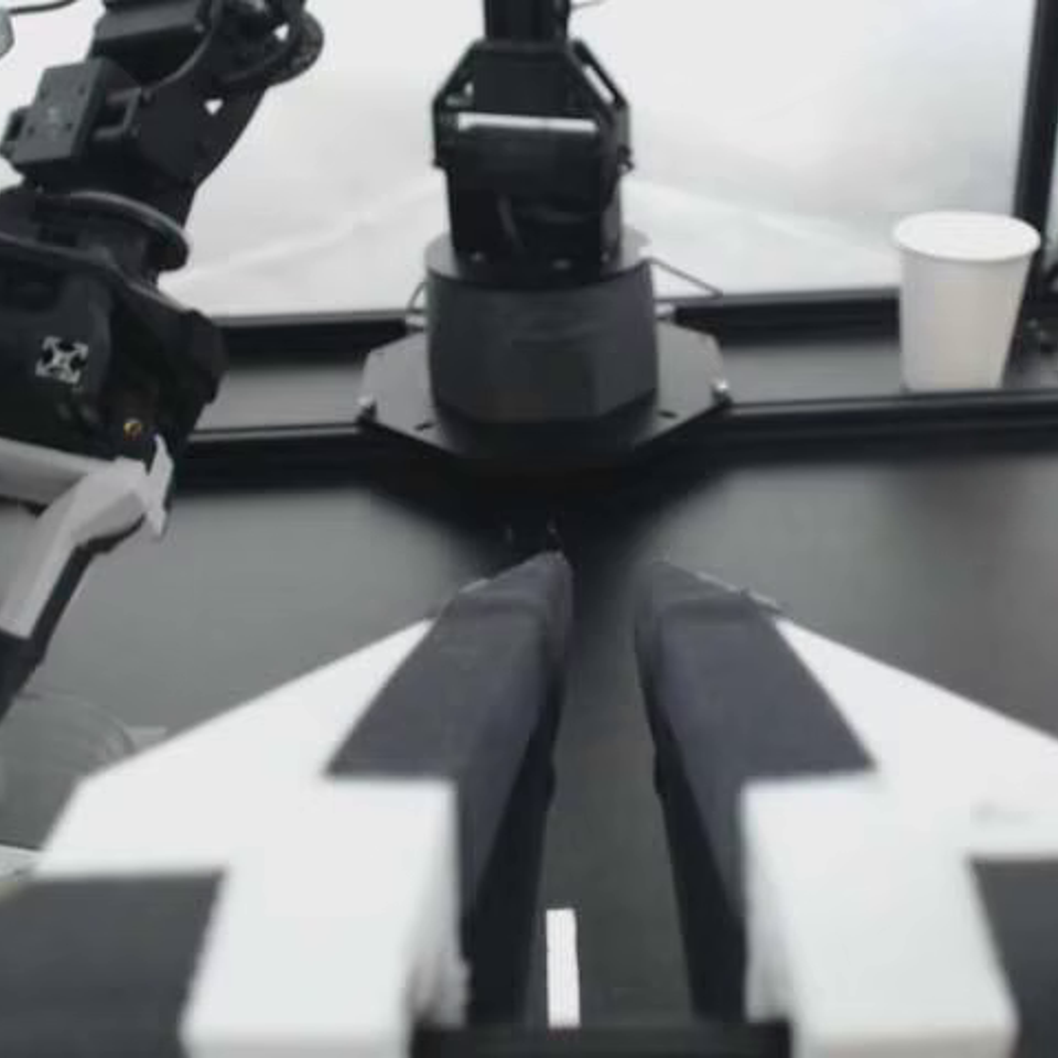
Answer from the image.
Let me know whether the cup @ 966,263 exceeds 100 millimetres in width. no
